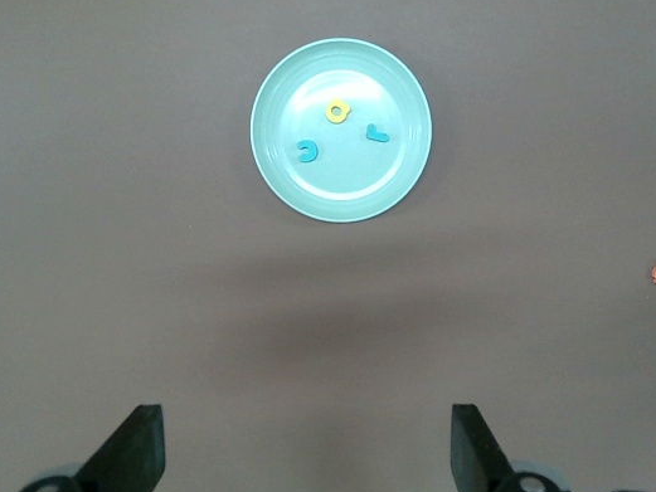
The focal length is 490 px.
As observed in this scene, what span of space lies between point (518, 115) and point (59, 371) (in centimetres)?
63.8

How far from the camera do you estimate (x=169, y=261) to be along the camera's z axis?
23.19 inches

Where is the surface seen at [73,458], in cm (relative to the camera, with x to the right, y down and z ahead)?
(-33.2, 27.8, 65.0)

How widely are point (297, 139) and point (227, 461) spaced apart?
424 mm

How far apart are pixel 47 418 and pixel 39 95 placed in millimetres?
404

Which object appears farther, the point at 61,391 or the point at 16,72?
the point at 61,391

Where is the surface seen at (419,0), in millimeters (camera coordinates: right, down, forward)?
(100, -267, 518)

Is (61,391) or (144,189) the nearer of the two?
(144,189)

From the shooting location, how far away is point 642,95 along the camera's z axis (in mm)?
533

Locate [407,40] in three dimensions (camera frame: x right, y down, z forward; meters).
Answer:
(0.088, -0.226, 0.528)

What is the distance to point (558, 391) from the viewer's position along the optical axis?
61.3cm

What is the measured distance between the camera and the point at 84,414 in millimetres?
636

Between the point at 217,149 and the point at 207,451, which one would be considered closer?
the point at 217,149

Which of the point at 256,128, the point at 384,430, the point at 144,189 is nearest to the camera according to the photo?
the point at 256,128

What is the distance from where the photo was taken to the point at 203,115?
1.808 feet

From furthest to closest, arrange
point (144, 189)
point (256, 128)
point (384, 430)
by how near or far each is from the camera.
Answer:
1. point (384, 430)
2. point (144, 189)
3. point (256, 128)

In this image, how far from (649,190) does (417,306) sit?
30.3cm

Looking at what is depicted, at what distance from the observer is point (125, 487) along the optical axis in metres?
0.13

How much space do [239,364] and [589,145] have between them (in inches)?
19.39

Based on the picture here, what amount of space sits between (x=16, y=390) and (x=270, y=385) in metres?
0.32

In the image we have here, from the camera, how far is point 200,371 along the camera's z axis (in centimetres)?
61.9

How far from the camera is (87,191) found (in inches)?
22.58

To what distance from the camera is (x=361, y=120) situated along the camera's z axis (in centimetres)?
54.2
